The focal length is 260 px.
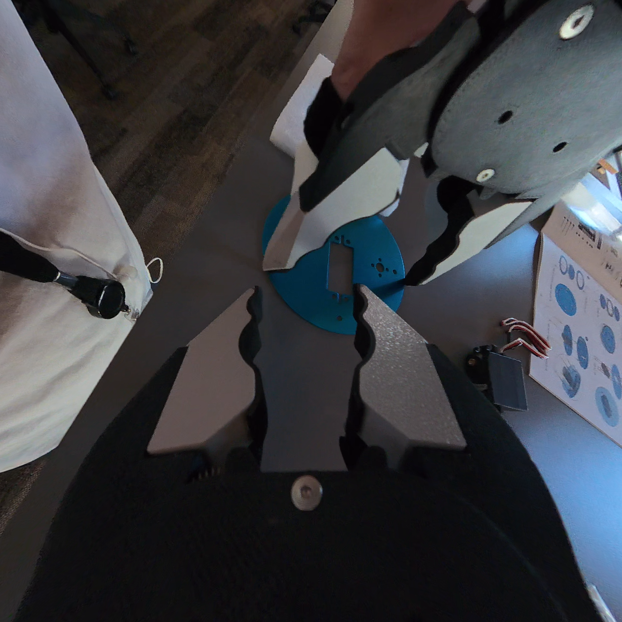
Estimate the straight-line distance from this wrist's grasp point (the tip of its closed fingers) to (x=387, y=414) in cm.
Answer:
9.6

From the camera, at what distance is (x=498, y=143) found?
0.090 meters

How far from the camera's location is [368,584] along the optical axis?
0.130ft

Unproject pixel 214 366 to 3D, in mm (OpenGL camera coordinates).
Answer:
(-31, -18, -84)

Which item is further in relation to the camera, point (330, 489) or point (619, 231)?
point (619, 231)

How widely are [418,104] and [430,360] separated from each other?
0.079m

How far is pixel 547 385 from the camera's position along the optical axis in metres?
0.254

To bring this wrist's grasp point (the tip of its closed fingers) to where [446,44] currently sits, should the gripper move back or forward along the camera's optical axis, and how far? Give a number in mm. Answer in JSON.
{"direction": "back", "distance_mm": 86}

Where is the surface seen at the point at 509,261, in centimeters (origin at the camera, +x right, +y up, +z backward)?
(22.1, 5.5, -29.1)

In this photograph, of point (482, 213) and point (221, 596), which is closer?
point (221, 596)

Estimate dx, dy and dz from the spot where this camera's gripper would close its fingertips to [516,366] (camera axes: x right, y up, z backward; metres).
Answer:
(0.170, -0.059, -0.061)

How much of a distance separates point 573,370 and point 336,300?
0.936 feet

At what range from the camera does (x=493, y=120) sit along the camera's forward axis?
0.269 feet

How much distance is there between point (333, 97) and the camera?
10.7 cm

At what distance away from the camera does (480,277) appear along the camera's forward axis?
0.862 ft

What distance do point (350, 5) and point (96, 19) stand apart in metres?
1.873

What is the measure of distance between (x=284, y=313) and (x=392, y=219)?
0.141m

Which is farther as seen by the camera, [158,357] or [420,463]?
[158,357]

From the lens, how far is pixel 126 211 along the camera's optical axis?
1.252 metres

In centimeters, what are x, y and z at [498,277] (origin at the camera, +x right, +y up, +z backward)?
(19.7, 3.6, -27.4)

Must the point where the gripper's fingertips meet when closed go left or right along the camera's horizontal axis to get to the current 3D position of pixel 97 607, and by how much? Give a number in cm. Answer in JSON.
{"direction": "left", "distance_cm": 2.9}

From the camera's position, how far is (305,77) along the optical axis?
0.229 metres

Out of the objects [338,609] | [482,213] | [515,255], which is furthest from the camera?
[515,255]

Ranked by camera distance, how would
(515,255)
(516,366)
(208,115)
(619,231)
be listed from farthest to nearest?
(208,115)
(619,231)
(515,255)
(516,366)

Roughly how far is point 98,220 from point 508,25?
240mm

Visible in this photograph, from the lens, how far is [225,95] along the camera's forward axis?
168.7 cm

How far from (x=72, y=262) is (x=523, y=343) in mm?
365
